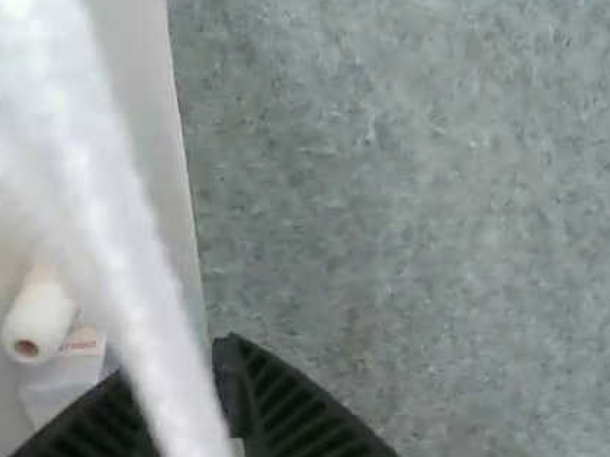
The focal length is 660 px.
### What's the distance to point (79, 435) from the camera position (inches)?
That's 4 in.

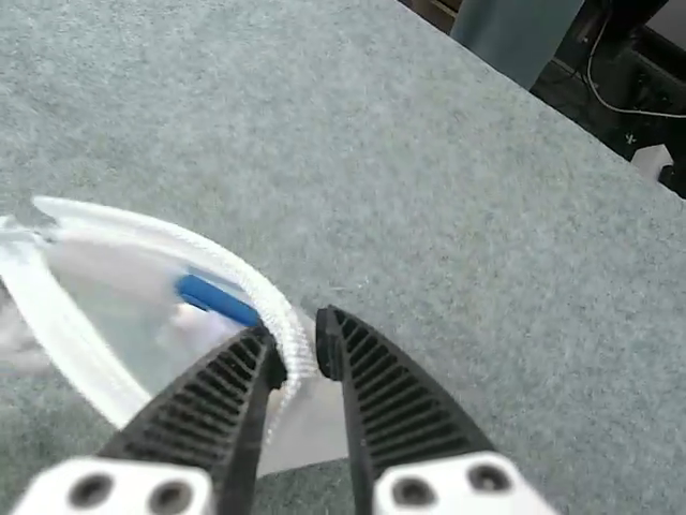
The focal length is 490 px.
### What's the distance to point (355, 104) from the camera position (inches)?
That's 17 in.

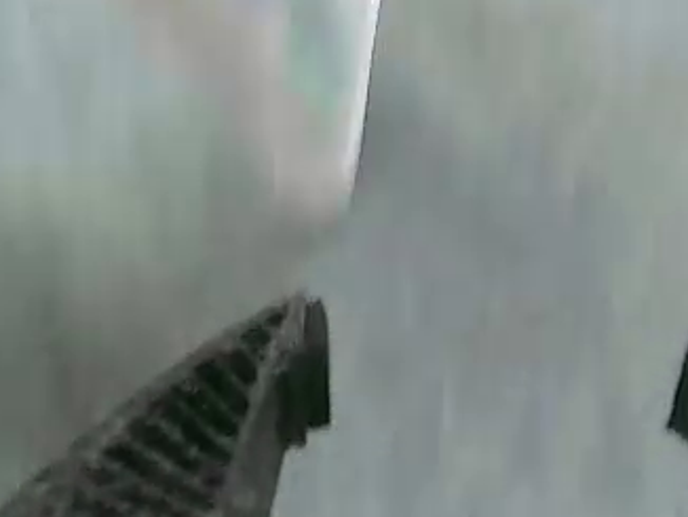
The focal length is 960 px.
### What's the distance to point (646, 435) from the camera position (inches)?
That's 12 in.

